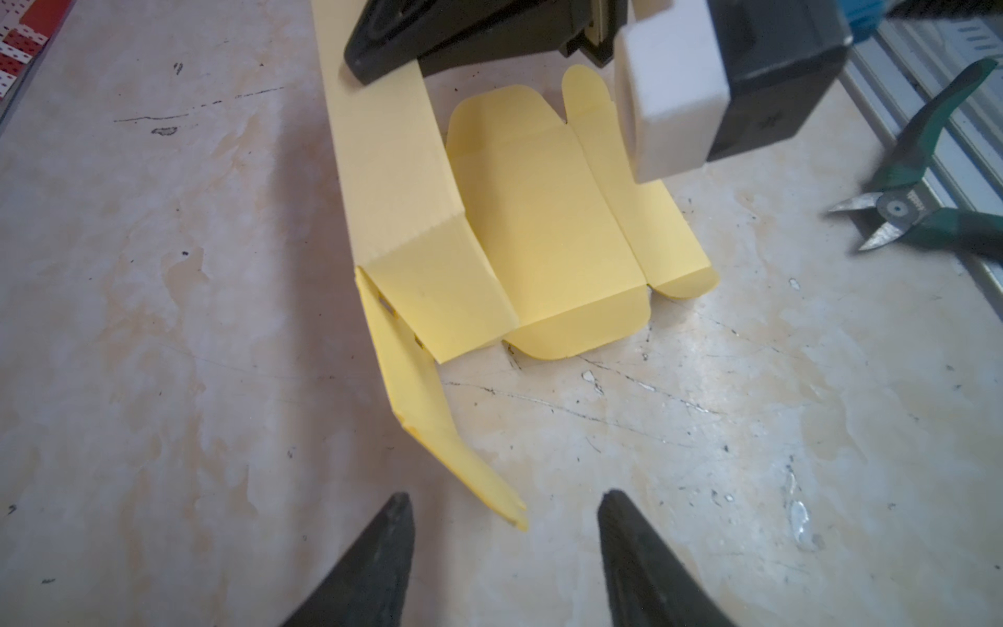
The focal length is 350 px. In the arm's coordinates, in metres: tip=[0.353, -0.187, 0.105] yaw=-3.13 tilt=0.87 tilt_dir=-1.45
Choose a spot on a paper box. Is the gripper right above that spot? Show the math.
Paper box: at (545, 253)
Spot straight below the gripper: (530, 492)
Error right in the picture: about 0.013 m
Error up in the picture: about 0.129 m
Picture right, in the arm's axes = (cos(yaw), sin(yaw)) = (cos(-3.13), sin(-3.13)) = (-1.000, -0.012)
Picture up, in the arm's axes = (-sin(yaw), cos(yaw)) = (0.012, -1.000)
Move = error right * picture right + error up * picture up = 0.013 * (-1.000, -0.012) + 0.129 * (0.012, -1.000) = (-0.011, -0.129) m
Target = tip + move = (0.353, -0.187) + (-0.011, -0.129) = (0.342, -0.316) m
Length of the move = sqrt((-0.011)^2 + (-0.129)^2) = 0.129 m
Lined up (within 0.02 m)? 0.129 >= 0.02, so no
